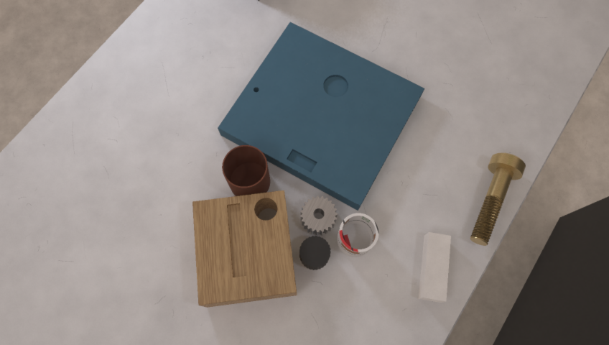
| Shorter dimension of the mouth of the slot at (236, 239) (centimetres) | 1.4 |
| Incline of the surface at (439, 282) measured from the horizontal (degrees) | 0 |
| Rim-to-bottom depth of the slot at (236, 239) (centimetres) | 0.5 |
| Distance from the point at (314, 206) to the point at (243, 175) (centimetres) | 9.4 |
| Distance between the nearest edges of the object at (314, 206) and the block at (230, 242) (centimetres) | 1.4 |
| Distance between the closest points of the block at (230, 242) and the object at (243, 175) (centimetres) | 0.5 |
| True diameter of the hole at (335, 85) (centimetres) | 3.0 |
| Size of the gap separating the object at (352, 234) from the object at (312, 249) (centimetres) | 1.2 |
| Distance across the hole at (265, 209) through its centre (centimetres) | 2.4 |
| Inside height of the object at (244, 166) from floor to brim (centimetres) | 5.2 |
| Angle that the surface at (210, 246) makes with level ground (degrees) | 0 |
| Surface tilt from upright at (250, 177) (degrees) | 90 |
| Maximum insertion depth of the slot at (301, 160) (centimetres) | 0.5 |
